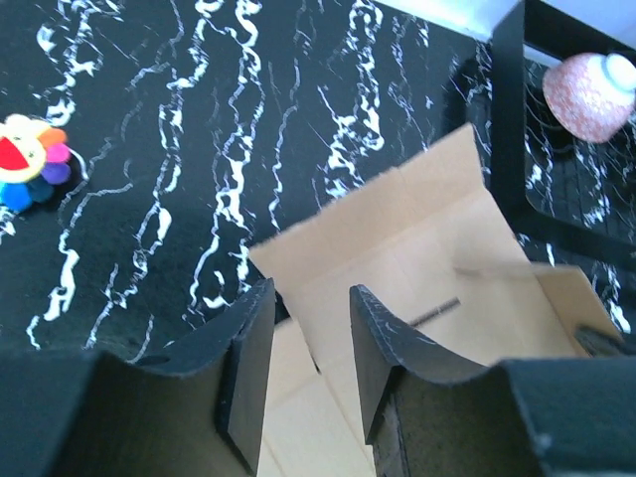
In this picture, how far from the camera is point column 430, row 164?
a: 26.4 cm
b: 45.2 cm
c: 77.4 cm
Answer:
a
In this picture, how far from the camera is point column 443, row 161?
a: 14.1 cm
b: 93.8 cm
c: 49.8 cm
d: 26.5 cm
Answer:
d
In this picture, how far from the camera is point column 148, row 174?
a: 64.8 cm
b: 129.4 cm
c: 32.4 cm
d: 258.5 cm
Answer:
c
